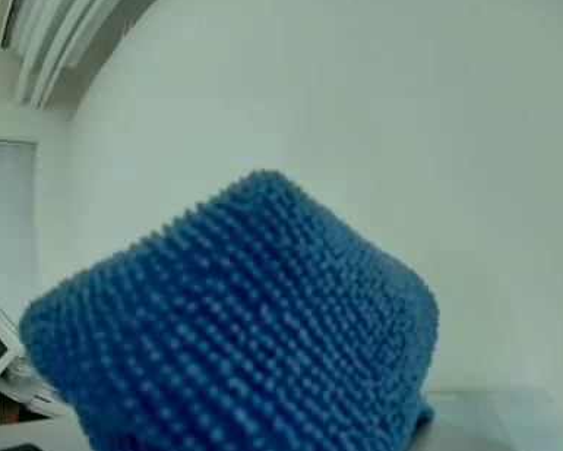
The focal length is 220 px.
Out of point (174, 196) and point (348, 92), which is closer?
point (348, 92)

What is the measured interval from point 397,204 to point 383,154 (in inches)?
3.94

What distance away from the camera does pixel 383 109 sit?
0.43 m

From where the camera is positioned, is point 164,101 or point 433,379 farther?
point 164,101

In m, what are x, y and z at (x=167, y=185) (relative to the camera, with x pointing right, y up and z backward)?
(-0.387, 0.151, -0.711)

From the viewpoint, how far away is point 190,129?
2.214 feet

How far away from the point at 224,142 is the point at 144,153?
438 millimetres

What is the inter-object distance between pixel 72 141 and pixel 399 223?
231.0cm

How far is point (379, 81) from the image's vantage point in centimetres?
43.1

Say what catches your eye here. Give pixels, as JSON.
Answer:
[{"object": "cloth", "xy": [240, 355]}]

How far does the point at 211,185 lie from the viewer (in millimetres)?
618

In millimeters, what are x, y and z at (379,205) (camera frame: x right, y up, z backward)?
(188, 42, -421)

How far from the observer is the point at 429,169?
15.13 inches

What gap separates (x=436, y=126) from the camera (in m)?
0.38

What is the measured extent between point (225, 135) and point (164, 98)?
411mm

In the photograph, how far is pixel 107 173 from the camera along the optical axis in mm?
959

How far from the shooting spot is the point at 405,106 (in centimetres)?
40.7

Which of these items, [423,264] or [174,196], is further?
[174,196]
